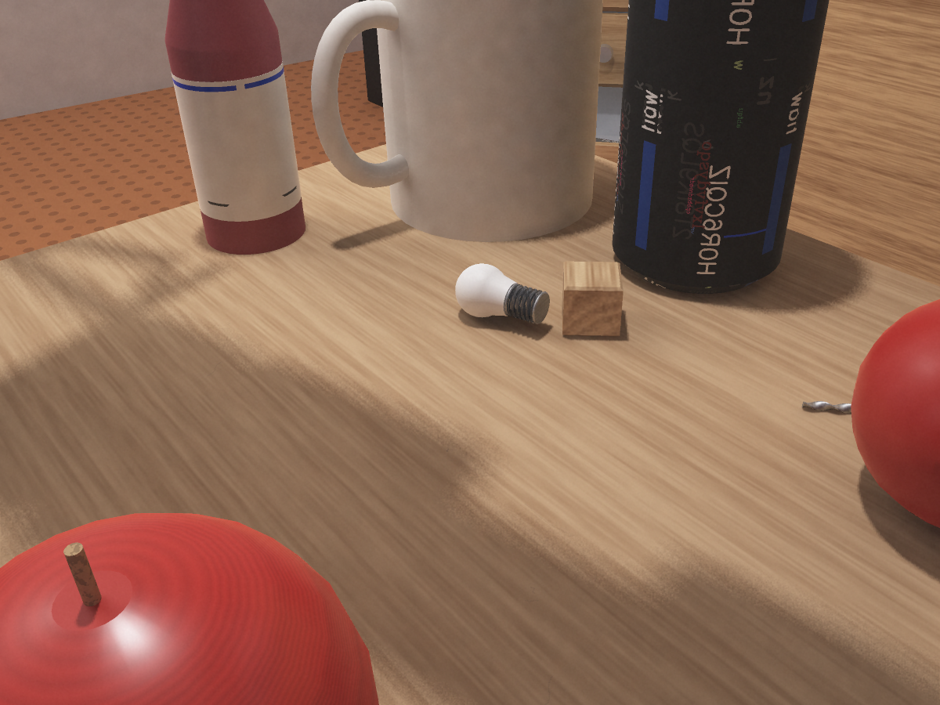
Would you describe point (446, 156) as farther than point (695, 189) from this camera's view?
Yes

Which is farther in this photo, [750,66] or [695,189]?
[695,189]

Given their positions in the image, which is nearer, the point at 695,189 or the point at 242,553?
the point at 242,553

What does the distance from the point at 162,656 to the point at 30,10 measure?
266.2cm

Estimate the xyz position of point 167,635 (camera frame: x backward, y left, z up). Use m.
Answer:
(-0.125, 0.042, -0.039)

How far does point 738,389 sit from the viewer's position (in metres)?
0.285

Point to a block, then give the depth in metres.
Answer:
(591, 298), 0.304 metres

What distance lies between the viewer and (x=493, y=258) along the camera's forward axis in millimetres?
363

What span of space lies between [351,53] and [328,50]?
2.706 metres

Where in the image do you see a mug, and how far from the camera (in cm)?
[474, 111], 34.5 cm

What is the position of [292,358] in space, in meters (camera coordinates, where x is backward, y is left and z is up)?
(-0.307, 0.060, -0.002)

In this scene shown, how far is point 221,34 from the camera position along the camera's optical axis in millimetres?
324

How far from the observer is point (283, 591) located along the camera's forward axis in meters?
0.140

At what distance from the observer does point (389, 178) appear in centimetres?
37.0

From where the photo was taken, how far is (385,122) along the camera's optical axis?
0.382 meters

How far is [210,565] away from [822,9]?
25.4 cm

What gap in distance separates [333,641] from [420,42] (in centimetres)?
25.5

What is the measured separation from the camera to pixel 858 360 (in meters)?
0.297

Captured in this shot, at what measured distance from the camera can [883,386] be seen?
21.8cm
